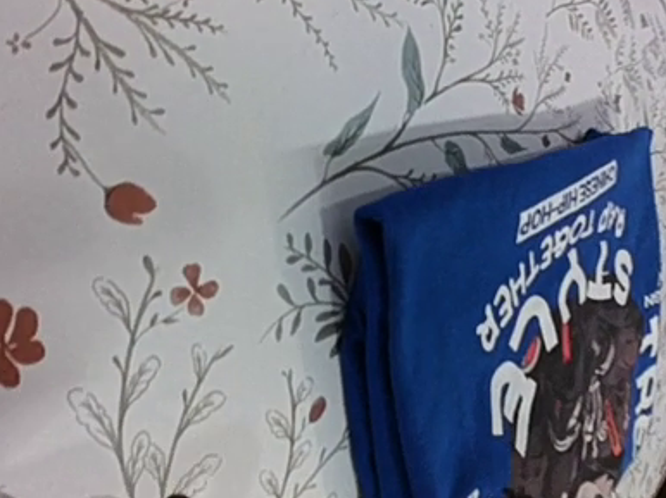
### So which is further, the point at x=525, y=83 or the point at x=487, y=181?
point at x=525, y=83

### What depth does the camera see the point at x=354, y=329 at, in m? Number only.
0.167

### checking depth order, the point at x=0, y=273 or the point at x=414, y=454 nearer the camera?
point at x=0, y=273

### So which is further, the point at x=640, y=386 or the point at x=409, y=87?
point at x=640, y=386

